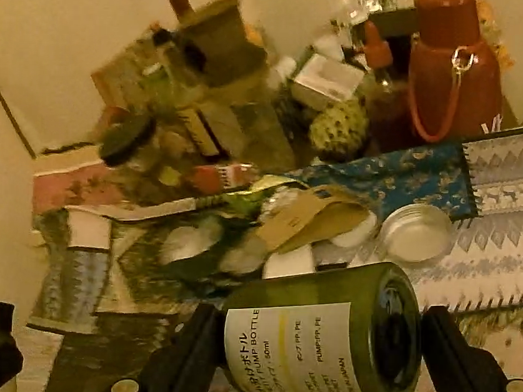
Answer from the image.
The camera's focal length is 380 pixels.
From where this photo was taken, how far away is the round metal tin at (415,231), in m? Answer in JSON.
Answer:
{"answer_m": 0.386}
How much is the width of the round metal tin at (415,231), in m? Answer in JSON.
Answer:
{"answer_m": 0.079}
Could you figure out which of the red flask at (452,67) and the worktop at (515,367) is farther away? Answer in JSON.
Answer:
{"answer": "red flask"}
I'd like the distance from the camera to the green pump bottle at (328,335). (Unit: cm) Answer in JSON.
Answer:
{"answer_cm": 9.0}
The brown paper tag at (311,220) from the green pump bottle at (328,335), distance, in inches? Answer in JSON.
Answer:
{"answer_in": 12.0}
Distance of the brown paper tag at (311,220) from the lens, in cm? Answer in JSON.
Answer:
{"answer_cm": 39.3}
